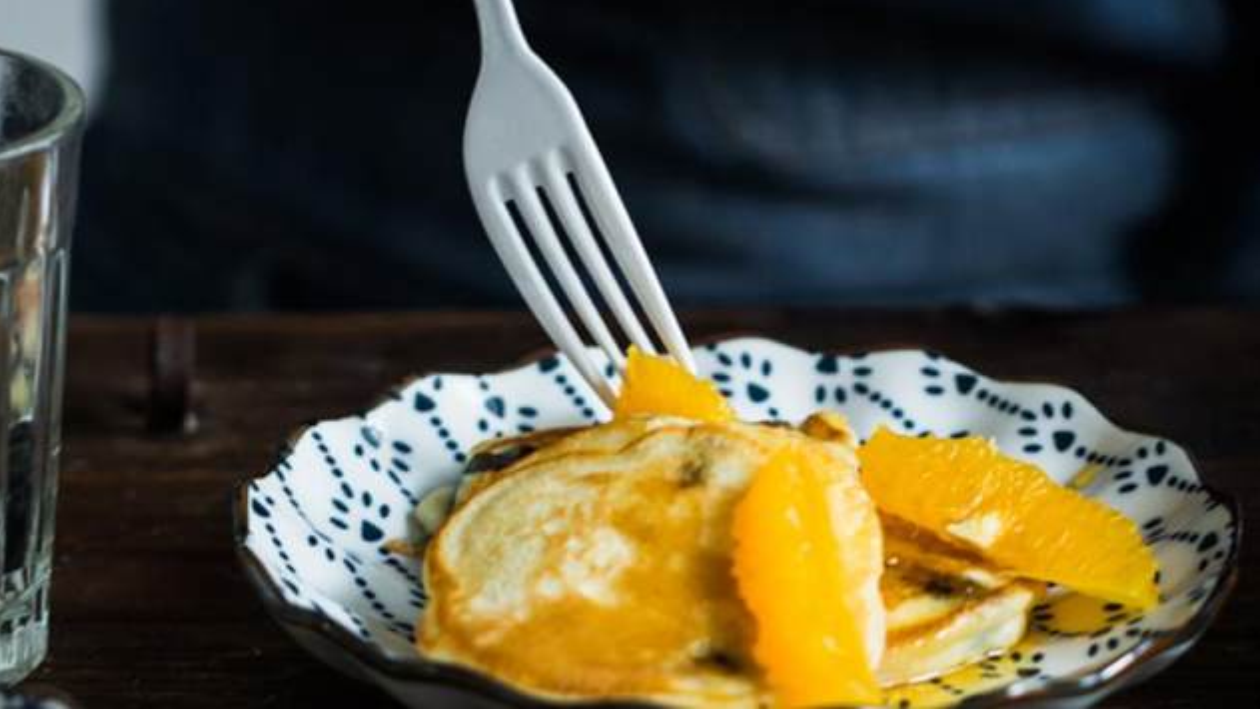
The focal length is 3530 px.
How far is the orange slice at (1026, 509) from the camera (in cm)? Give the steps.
Opposite edges: (858, 448), (1157, 593)
Real span ≈ 5.9 cm
Span in pixels = sqrt((1157 - 858)^2 + (593 - 448)^2) = 332 px
Depth = focal length * real span / span in pixels = 3530 * 5.9 / 332 = 62.7 cm
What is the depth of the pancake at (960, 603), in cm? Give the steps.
Opposite edges: (894, 518), (894, 688)
Real span ≈ 2.9 cm
Span in pixels = 688 - 518 = 170 px
Depth = focal length * real span / span in pixels = 3530 * 2.9 / 170 = 60.2 cm
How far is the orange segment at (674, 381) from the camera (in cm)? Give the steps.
Opposite edges: (619, 387), (735, 417)
Real span ≈ 2.2 cm
Span in pixels = sqrt((735 - 619)^2 + (417 - 387)^2) = 120 px
Depth = focal length * real span / span in pixels = 3530 * 2.2 / 120 = 64.7 cm
